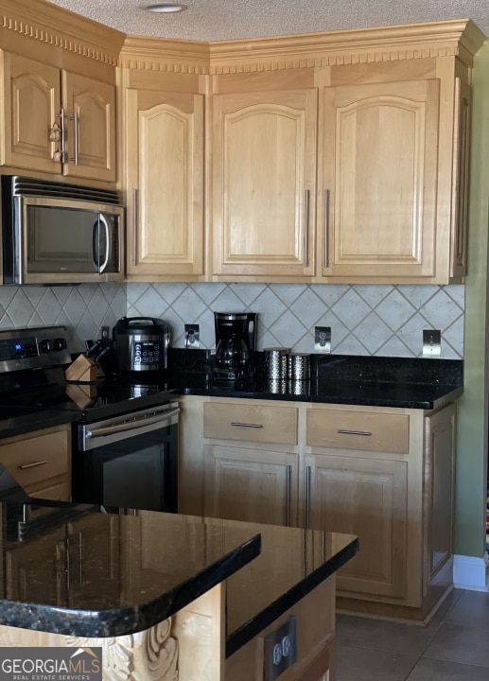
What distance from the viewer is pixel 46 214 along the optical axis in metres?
3.25

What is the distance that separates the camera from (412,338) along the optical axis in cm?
390

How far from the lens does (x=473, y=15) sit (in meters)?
3.33

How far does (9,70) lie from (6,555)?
7.53 ft

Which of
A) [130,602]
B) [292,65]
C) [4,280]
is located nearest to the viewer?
[130,602]

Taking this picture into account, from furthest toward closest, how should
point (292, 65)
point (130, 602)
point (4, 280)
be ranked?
point (292, 65) → point (4, 280) → point (130, 602)

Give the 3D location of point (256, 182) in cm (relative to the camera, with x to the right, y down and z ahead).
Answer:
(5, -69, 379)

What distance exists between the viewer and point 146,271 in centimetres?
385

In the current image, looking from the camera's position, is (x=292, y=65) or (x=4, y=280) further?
(x=292, y=65)

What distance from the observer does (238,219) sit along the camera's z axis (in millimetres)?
3834

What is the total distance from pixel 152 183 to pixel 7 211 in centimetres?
85

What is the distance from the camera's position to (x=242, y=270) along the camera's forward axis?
3.85 metres

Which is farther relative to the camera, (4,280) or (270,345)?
(270,345)

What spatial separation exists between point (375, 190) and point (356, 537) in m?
2.22

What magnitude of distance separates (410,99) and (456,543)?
76.4 inches

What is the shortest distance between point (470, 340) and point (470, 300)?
18 centimetres

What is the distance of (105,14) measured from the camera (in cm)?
330

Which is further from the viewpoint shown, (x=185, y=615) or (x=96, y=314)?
(x=96, y=314)

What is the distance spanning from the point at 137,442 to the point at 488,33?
2211mm

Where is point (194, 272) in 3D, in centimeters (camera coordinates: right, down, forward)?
(-22, -30, 388)

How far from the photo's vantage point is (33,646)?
3.91ft

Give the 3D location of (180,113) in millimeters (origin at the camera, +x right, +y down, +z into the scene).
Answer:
(-282, -992, 3814)

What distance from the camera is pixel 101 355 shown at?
13.1ft
